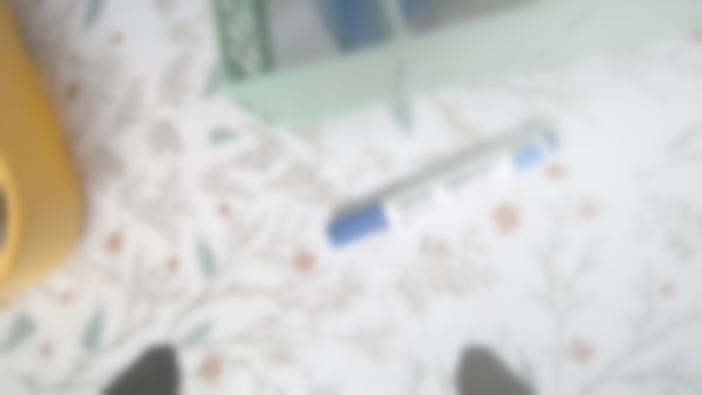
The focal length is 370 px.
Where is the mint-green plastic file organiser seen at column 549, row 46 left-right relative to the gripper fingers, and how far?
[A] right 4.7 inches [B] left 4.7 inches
A
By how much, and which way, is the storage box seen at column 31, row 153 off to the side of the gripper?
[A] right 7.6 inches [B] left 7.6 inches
B
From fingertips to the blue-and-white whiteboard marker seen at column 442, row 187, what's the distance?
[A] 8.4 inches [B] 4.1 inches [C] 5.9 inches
C
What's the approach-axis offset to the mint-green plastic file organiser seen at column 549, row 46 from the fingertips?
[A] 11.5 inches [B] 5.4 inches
B
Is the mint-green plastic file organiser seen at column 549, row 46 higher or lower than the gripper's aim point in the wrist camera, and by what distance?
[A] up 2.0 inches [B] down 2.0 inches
A
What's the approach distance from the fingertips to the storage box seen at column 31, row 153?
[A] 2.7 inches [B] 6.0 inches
B
